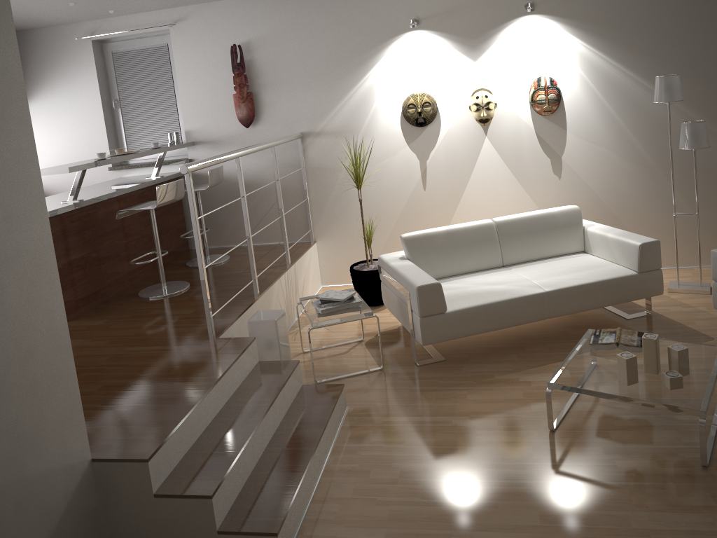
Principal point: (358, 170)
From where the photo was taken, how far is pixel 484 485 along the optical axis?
2726 mm

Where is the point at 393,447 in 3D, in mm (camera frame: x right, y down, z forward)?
(175, 1398, 3103)

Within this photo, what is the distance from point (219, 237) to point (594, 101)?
371 cm

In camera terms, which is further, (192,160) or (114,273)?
(192,160)

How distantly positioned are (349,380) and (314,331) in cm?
93

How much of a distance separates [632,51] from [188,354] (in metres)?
4.16

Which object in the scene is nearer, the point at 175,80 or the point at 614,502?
the point at 614,502

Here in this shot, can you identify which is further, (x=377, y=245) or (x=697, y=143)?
(x=377, y=245)

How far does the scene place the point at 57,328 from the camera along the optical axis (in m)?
2.35

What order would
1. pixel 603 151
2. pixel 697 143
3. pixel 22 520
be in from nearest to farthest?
pixel 22 520 → pixel 697 143 → pixel 603 151

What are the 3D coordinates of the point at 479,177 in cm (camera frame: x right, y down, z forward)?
(108, 6, 549)

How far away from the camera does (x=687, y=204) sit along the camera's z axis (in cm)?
519

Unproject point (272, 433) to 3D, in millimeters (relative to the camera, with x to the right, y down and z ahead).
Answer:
(-428, 1313, 3060)

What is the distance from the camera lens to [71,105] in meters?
6.18

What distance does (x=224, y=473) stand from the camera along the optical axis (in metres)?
2.53

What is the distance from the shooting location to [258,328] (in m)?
3.78

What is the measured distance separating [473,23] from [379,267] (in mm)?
2286

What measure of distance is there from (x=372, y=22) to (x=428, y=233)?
6.83 ft

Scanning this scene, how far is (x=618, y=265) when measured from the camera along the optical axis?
170 inches

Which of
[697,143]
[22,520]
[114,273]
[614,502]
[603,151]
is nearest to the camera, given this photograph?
[22,520]

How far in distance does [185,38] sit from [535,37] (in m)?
3.22

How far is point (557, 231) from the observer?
15.4 ft

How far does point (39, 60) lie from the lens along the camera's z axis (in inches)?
243
